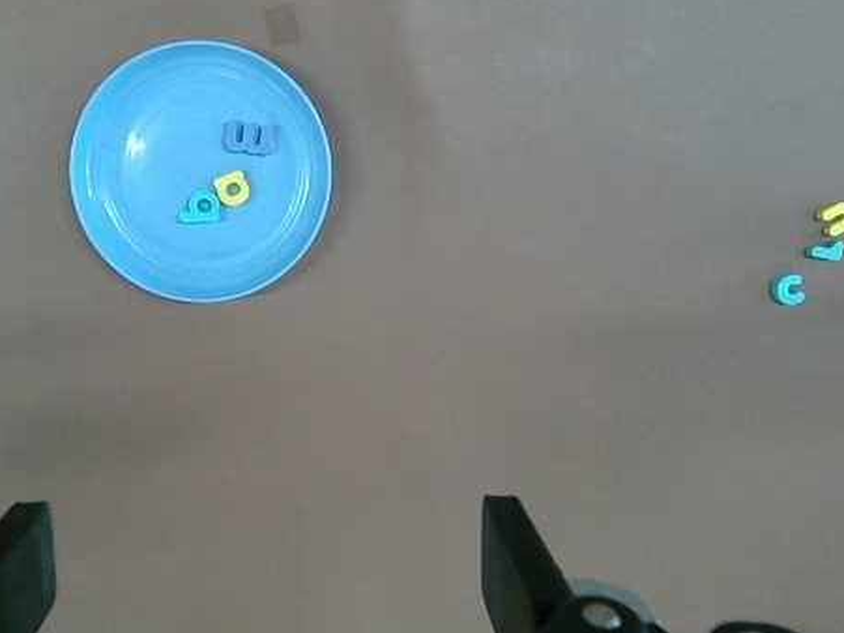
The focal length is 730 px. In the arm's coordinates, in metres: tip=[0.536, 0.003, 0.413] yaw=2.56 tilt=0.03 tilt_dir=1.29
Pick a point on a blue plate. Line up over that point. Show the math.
Blue plate: at (145, 233)
Spot straight below the gripper: (298, 258)
Error right in the image ≈ -0.120 m
Error up in the image ≈ 0.019 m
Image right, in the arm's axes = (cos(yaw), sin(yaw)) = (cos(2.56), sin(2.56)) = (-0.836, 0.549)
Image up, in the arm's axes = (-sin(yaw), cos(yaw)) = (-0.549, -0.836)
Move = error right * image right + error up * image up = -0.120 * (-0.836, 0.549) + 0.019 * (-0.549, -0.836) = (0.090, -0.082) m
Target = tip + move = (0.536, 0.003) + (0.090, -0.082) = (0.626, -0.079) m
Distance to move = sqrt(0.090^2 + (-0.082)^2) = 0.122 m
Lined up before the move (within 0.02 m)? 0.122 >= 0.02, so no
